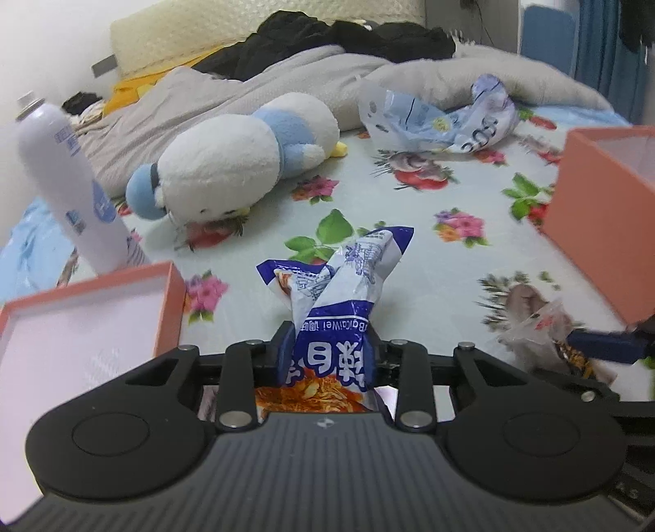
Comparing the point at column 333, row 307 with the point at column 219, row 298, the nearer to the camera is the point at column 333, row 307.
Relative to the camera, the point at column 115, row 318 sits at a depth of twenty-four centimetres.
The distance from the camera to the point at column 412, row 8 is one hundred thirty-three centimetres.
